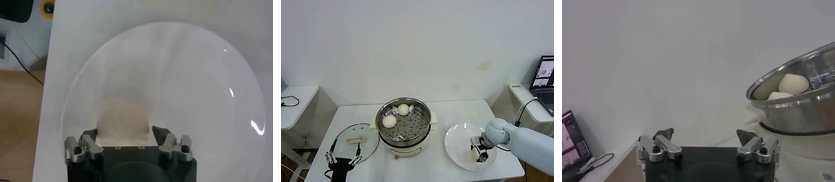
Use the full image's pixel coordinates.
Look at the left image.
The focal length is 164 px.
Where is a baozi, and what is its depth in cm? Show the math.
Position in the image: (122, 118)
Edges: (97, 123), (148, 123)
Apparent size = 148 - 97 = 51 px
Physical size: about 8.1 cm
Distance = focal length * physical size / apparent size = 164 * 8.1 / 51 = 26.0 cm
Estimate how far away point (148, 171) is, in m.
0.127
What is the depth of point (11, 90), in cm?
93.5
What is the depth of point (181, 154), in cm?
14.7
